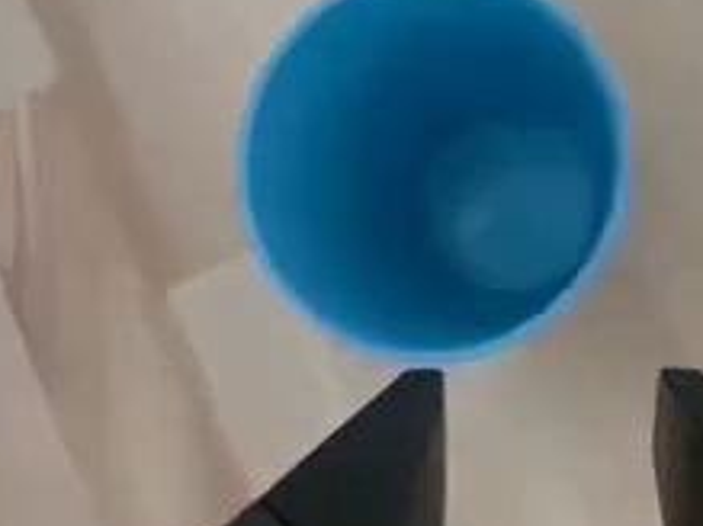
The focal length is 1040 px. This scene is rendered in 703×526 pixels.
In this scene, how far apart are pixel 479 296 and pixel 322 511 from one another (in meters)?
0.221

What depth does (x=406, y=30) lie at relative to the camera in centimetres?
23.2

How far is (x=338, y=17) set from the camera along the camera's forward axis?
216 millimetres

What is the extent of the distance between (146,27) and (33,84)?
4.2 cm

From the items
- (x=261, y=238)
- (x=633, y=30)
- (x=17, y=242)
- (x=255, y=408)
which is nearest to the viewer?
(x=261, y=238)

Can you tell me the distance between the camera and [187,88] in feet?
1.091

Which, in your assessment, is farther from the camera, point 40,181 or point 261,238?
point 40,181

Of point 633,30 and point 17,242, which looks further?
point 17,242

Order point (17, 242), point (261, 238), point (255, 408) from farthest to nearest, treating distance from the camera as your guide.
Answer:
1. point (17, 242)
2. point (255, 408)
3. point (261, 238)

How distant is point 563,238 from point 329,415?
87mm

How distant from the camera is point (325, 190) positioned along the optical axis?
247 mm

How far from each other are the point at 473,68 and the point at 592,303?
3.05 inches

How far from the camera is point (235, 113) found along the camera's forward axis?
0.327 m

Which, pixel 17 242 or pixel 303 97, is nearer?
pixel 303 97

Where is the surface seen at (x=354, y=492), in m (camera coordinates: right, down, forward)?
(0.000, 0.017, 0.077)

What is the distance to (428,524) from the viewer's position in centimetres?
8.8

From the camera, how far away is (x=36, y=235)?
13.62 inches

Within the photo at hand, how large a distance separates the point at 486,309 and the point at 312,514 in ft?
0.683

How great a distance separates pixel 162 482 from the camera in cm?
33.0

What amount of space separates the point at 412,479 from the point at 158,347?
10.22 inches

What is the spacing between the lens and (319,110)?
23.7cm

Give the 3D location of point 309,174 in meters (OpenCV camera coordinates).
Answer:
(-0.009, -0.020, 0.238)

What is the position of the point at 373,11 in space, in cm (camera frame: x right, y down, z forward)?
(0.5, -5.3, 21.9)
